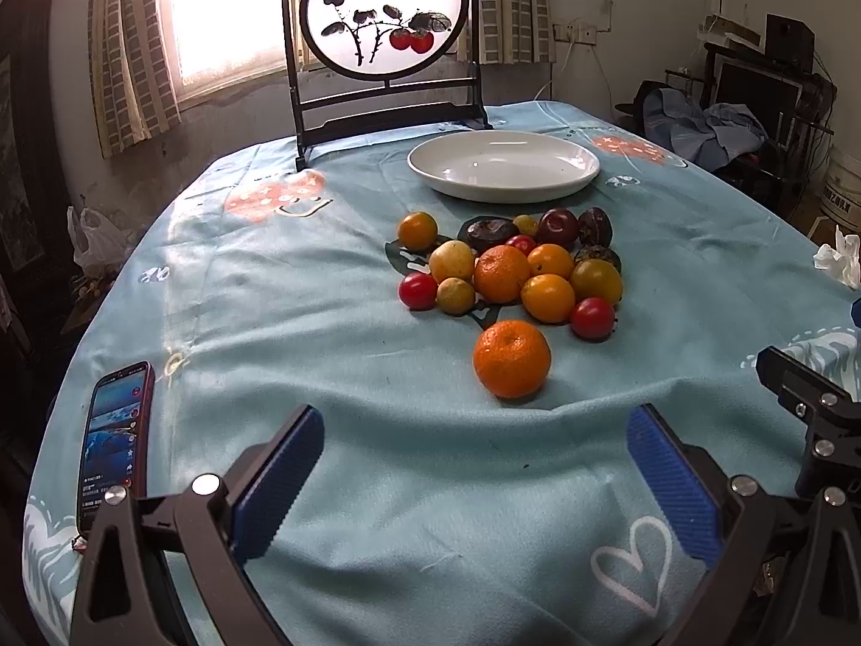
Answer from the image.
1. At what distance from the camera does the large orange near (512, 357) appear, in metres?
0.21 metres.
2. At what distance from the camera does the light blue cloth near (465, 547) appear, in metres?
0.14 metres.
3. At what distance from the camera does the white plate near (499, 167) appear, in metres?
0.51 metres.
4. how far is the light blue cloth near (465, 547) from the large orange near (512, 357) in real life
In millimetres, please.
106 millimetres.
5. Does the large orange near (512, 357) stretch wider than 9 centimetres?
No.
